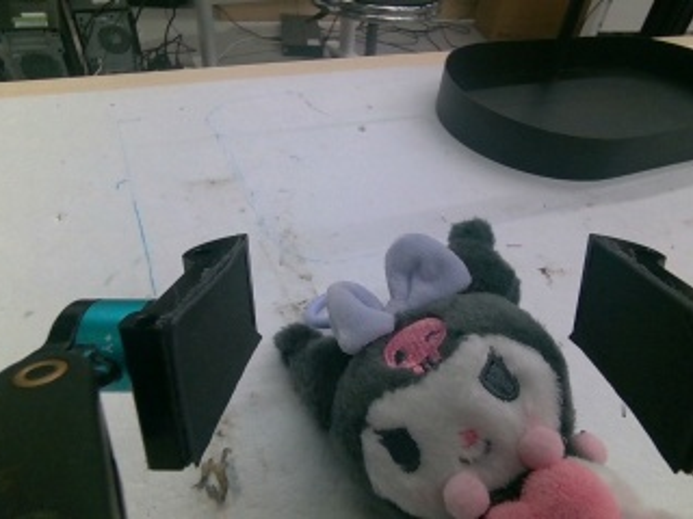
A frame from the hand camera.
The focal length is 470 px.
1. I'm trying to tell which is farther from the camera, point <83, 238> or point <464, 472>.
point <83, 238>
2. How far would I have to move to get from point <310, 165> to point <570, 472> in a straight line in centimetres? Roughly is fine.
22 cm
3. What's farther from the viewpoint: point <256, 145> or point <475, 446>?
point <256, 145>
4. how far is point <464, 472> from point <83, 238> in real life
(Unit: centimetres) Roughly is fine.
19 cm
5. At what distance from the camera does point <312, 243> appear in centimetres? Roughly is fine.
23 cm
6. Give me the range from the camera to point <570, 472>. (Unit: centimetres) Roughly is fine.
10 cm
